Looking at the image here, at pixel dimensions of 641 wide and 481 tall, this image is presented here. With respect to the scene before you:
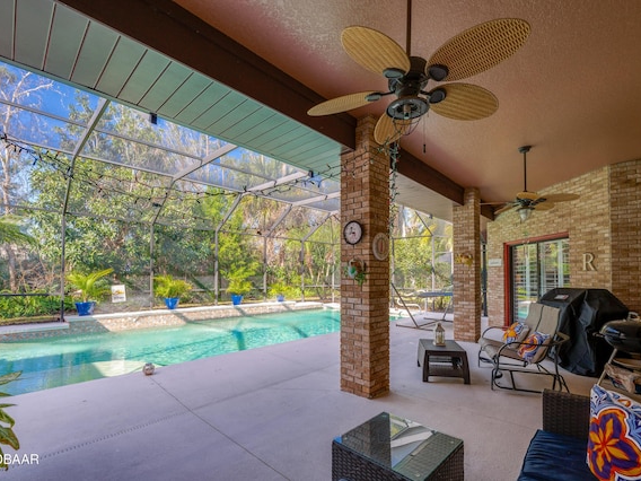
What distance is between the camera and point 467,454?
236cm

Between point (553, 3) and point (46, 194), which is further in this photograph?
point (46, 194)

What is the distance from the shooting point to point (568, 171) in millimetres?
5617

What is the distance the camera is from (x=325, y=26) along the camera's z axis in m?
2.22

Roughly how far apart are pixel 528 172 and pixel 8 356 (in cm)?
966

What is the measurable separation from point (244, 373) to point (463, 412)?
8.23 feet

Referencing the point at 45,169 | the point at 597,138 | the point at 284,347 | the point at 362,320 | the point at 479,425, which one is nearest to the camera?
the point at 479,425

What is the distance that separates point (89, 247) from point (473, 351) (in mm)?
9466

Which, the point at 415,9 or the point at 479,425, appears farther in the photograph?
the point at 479,425

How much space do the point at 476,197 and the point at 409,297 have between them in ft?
19.7

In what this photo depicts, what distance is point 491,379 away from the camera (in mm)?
3992

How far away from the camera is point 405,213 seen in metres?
15.2

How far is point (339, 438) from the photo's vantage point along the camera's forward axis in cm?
183

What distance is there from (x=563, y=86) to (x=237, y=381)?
4.45 m

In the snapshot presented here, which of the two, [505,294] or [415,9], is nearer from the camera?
[415,9]

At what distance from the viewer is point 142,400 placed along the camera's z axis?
10.5 feet

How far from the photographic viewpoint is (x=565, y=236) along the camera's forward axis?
21.0 feet

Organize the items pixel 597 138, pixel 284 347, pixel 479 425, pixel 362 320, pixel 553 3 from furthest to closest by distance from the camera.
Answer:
pixel 284 347 > pixel 597 138 > pixel 362 320 > pixel 479 425 > pixel 553 3

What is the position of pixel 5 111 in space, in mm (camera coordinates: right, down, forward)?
(-4425, -1811, 4377)

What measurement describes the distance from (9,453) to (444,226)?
1177 centimetres

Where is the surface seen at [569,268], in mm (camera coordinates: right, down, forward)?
(4671, 520, 6223)

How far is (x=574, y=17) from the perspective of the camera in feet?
7.06

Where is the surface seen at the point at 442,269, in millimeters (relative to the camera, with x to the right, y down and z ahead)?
(4802, 1133, 12860)
